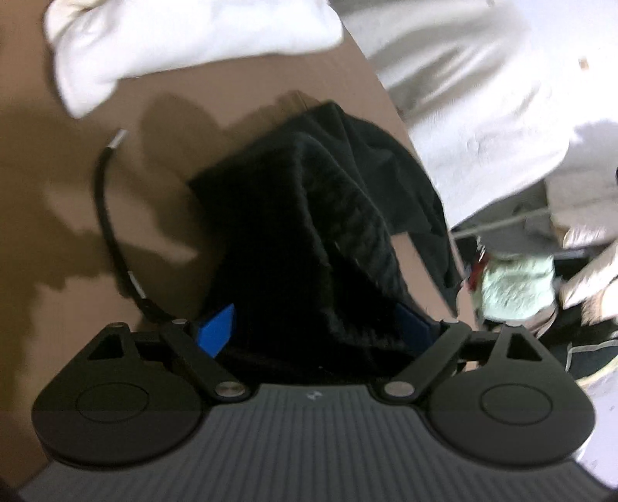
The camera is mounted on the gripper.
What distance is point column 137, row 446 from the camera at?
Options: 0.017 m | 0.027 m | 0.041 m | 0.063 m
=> 0.041 m
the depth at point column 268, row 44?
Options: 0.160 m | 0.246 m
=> 0.246 m
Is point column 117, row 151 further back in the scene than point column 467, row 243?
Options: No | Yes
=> No
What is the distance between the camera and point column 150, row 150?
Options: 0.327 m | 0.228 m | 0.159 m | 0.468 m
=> 0.159 m
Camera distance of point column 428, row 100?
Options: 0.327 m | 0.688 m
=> 0.688 m
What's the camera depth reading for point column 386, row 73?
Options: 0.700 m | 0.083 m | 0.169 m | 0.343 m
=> 0.700 m
